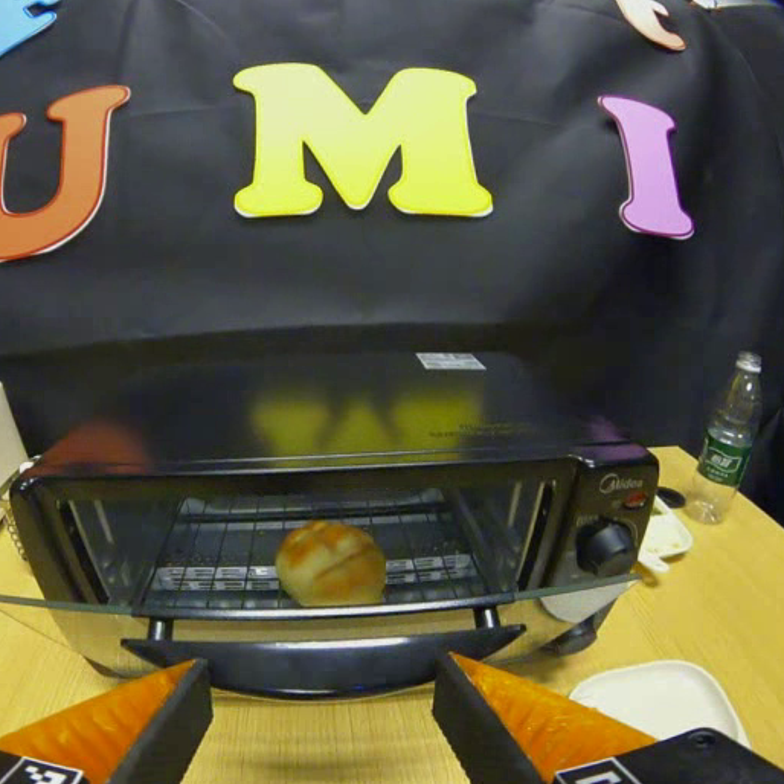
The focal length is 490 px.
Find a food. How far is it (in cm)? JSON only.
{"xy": [327, 555], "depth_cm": 27.4}
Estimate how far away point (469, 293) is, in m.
0.557
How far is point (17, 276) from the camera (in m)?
0.495
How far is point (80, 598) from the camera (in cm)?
23.1
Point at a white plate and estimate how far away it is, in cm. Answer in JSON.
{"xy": [665, 697], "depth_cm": 23.4}
